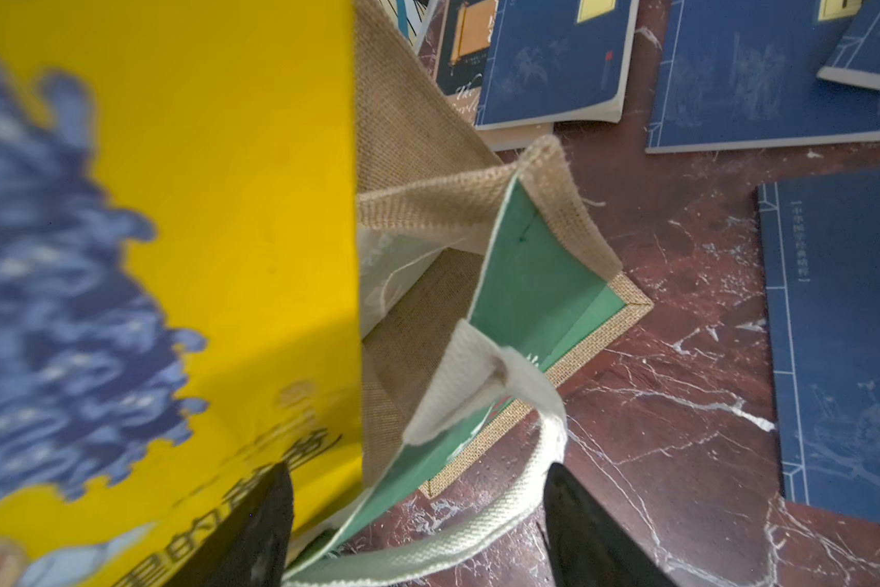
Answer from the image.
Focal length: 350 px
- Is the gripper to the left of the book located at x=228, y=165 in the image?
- no
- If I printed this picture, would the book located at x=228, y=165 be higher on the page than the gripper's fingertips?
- yes
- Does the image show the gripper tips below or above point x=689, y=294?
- below
